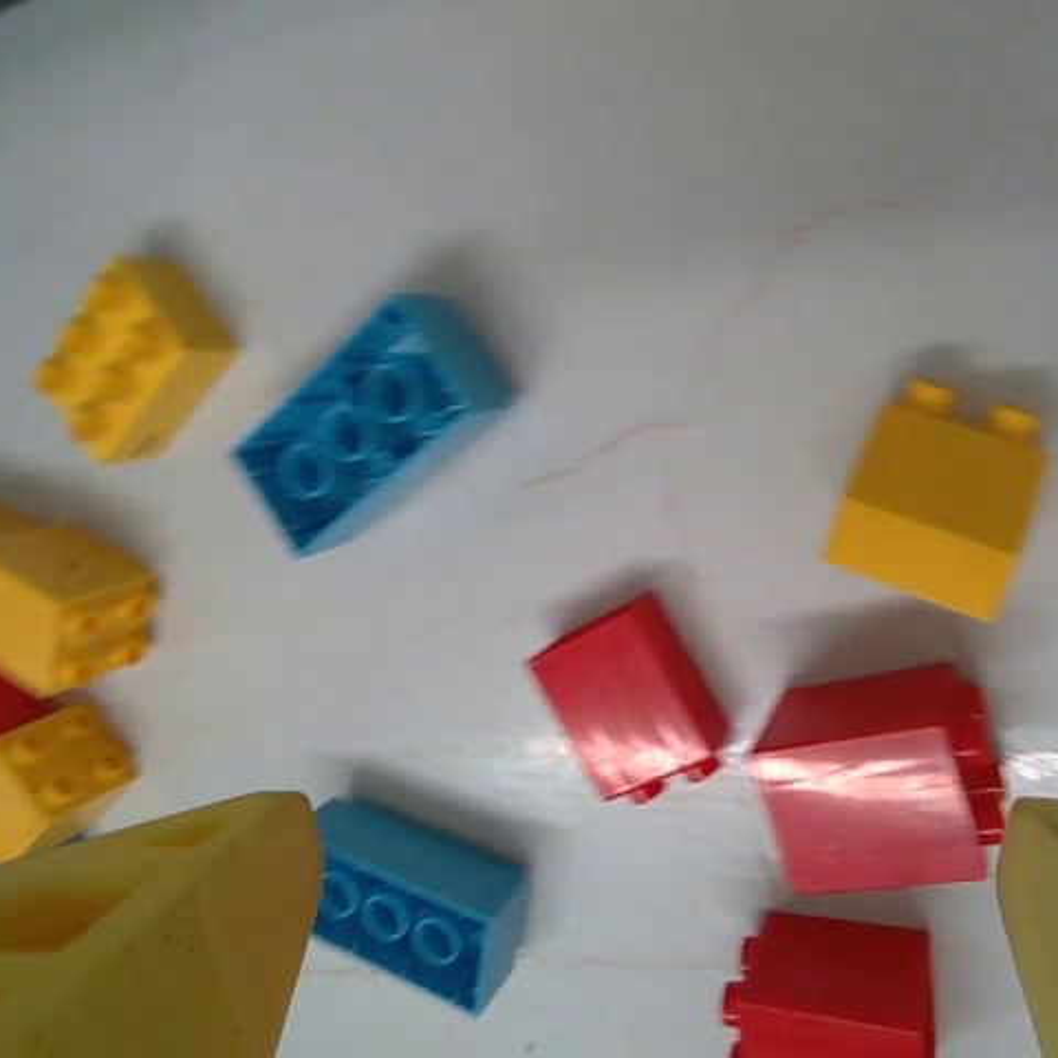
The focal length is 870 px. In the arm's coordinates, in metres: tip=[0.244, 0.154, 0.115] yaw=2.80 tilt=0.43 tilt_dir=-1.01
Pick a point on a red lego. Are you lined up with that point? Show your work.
Red lego: pixel (876, 770)
Spot straight below the gripper: (821, 593)
Error right in the picture ≈ 0.016 m
Error up in the picture ≈ -0.025 m
Picture right, in the arm's axes = (cos(yaw), sin(yaw)) = (cos(2.80), sin(2.80)) = (-0.942, 0.335)
Picture up, in the arm's axes = (-sin(yaw), cos(yaw)) = (-0.335, -0.942)
Move = error right × picture right + error up × picture up = 0.016 × (-0.942, 0.335) + (-0.025) × (-0.335, -0.942) = (-0.007, 0.029) m
Target = tip + move = (0.244, 0.154) + (-0.007, 0.029) = (0.237, 0.183) m
Distance to move = √((-0.007)² + 0.029²) = 0.030 m
Lined up (within 0.02 m)? 0.030 ≥ 0.02, so no
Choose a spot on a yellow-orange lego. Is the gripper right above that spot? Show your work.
Yellow-orange lego: pixel (944, 490)
Spot straight below the gripper: (821, 593)
Error right in the picture ≈ 0.024 m
Error up in the picture ≈ 0.028 m
Picture right, in the arm's axes = (cos(yaw), sin(yaw)) = (cos(2.80), sin(2.80)) = (-0.942, 0.335)
Picture up, in the arm's axes = (-sin(yaw), cos(yaw)) = (-0.335, -0.942)
Move = error right × picture right + error up × picture up = 0.024 × (-0.942, 0.335) + 0.028 × (-0.335, -0.942) = (-0.032, -0.018) m
Target = tip + move = (0.244, 0.154) + (-0.032, -0.018) = (0.212, 0.136) m
Distance to move = √((-0.032)² + (-0.018)²) = 0.037 m
Lined up (within 0.02 m)? 0.037 ≥ 0.02, so no
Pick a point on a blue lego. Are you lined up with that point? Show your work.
Blue lego: pixel (404, 395)
Spot straight below the gripper: (821, 593)
Error right in the picture ≈ -0.093 m
Error up in the picture ≈ 0.042 m
Picture right, in the arm's axes = (cos(yaw), sin(yaw)) = (cos(2.80), sin(2.80)) = (-0.942, 0.335)
Picture up, in the arm's axes = (-sin(yaw), cos(yaw)) = (-0.335, -0.942)
Move = error right × picture right + error up × picture up = -0.093 × (-0.942, 0.335) + 0.042 × (-0.335, -0.942) = (0.074, -0.071) m
Target = tip + move = (0.244, 0.154) + (0.074, -0.071) = (0.318, 0.083) m
Distance to move = √(0.074² + (-0.071)²) = 0.103 m
Lined up (within 0.02 m)? 0.103 ≥ 0.02, so no
